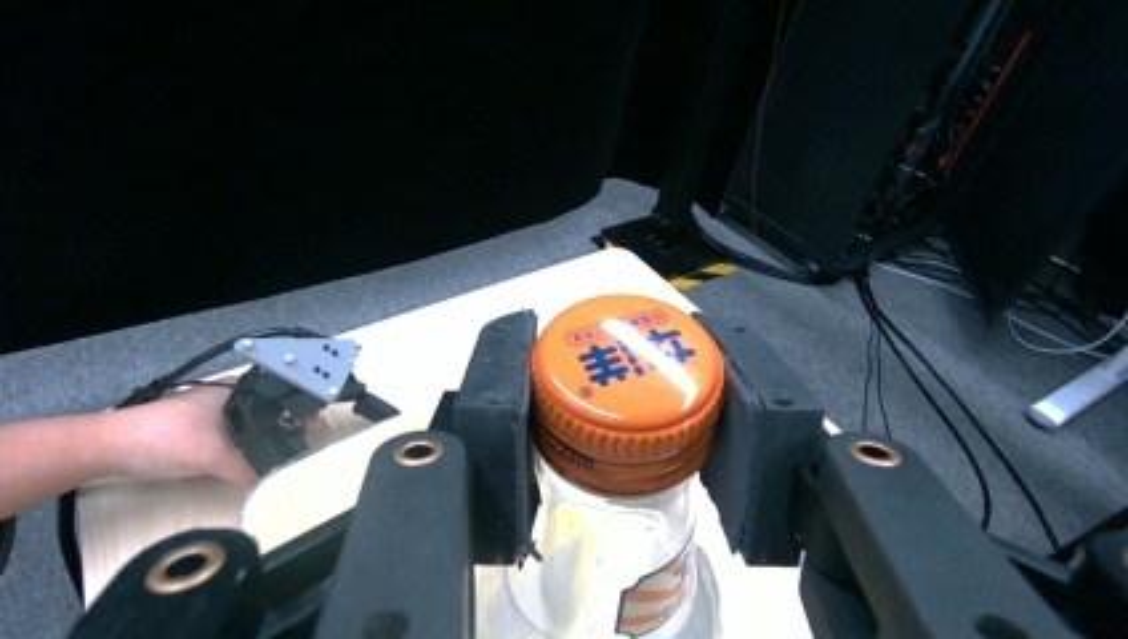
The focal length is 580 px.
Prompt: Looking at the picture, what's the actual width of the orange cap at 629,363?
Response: Roughly 0.026 metres

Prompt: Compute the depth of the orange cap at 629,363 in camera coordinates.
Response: Roughly 0.083 metres

